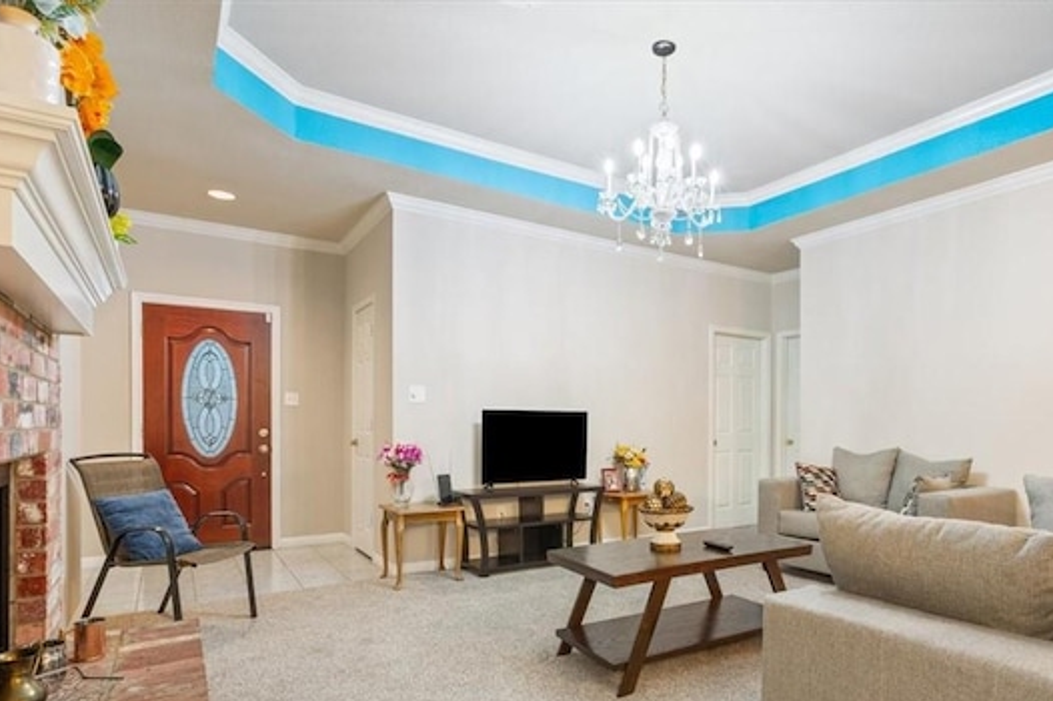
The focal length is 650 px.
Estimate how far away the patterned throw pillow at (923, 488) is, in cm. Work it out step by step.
Edge pixels: (899, 512), (951, 477)
Real size: about 39.3 cm
Apparent size = sqrt((951 - 899)^2 + (512 - 477)^2) = 63 px
Depth = focal length * real size / apparent size = 650 * 39.3 / 63 = 405.5 cm
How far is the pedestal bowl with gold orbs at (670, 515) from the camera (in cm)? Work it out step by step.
Edge pixels: (666, 478), (666, 553)
Real size: about 33.8 cm
Apparent size = 553 - 478 = 75 px
Depth = focal length * real size / apparent size = 650 * 33.8 / 75 = 292.9 cm
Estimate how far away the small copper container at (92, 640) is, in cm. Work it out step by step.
Edge pixels: (90, 617), (90, 662)
Real size: about 12.0 cm
Apparent size = 662 - 617 = 45 px
Depth = focal length * real size / apparent size = 650 * 12.0 / 45 = 173.3 cm
